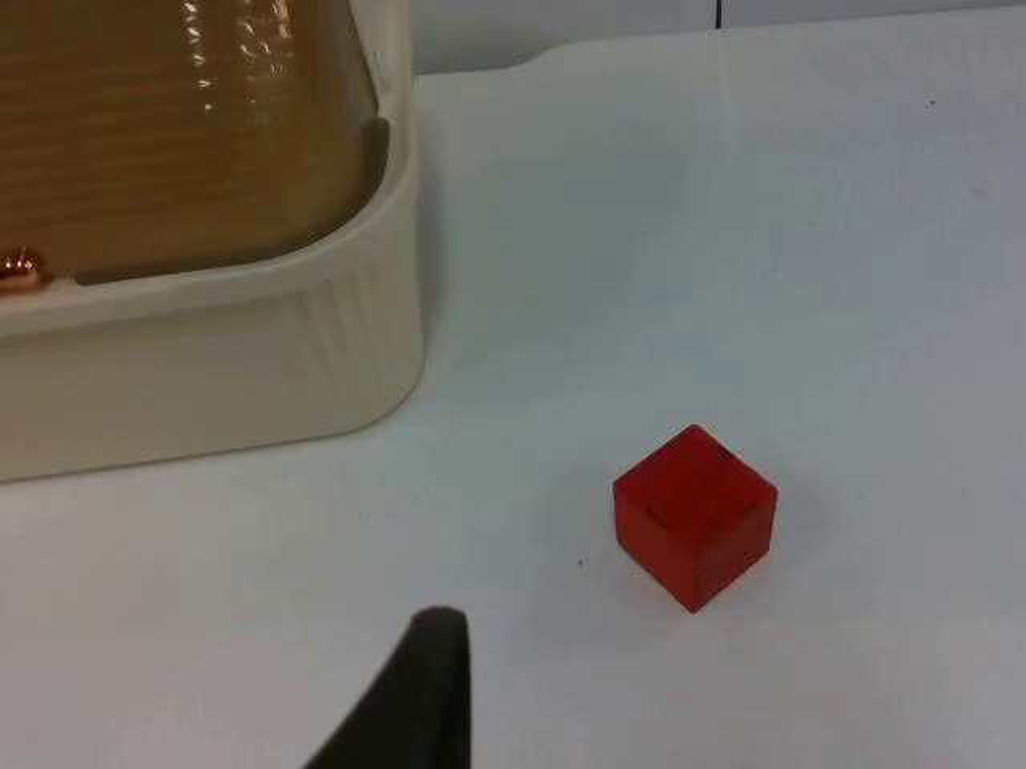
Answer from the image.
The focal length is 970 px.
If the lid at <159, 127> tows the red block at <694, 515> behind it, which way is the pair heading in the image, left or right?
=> left
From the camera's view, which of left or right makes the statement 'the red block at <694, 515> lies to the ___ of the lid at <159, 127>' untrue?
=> left
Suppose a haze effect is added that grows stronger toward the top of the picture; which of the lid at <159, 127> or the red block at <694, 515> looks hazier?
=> the lid
